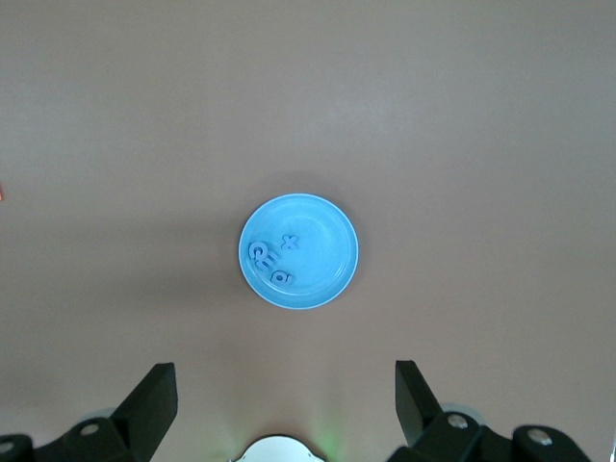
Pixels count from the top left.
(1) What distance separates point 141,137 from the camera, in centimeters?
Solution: about 59.3 cm
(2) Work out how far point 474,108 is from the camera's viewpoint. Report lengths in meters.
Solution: about 0.595 m
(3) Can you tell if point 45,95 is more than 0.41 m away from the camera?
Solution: yep
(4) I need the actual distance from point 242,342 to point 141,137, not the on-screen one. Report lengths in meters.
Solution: about 0.386 m
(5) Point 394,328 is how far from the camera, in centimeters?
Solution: about 66.7 cm
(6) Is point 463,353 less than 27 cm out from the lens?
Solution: nope
